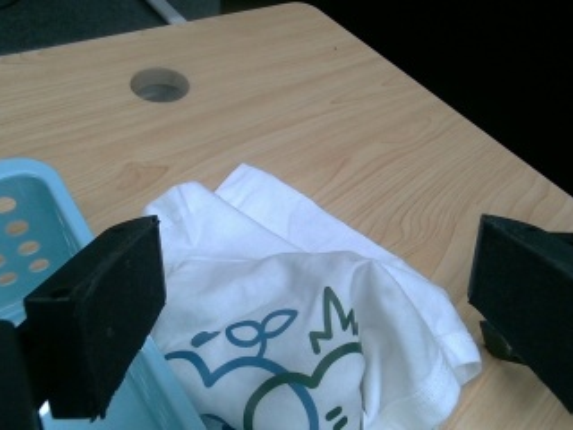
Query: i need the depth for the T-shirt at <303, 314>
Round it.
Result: approx. 16 cm
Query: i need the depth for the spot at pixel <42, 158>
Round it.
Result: approx. 26 cm
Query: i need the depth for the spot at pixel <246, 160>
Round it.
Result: approx. 30 cm
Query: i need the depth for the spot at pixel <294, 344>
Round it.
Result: approx. 15 cm
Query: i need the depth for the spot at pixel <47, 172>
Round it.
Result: approx. 16 cm
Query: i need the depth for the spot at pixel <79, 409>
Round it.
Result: approx. 7 cm
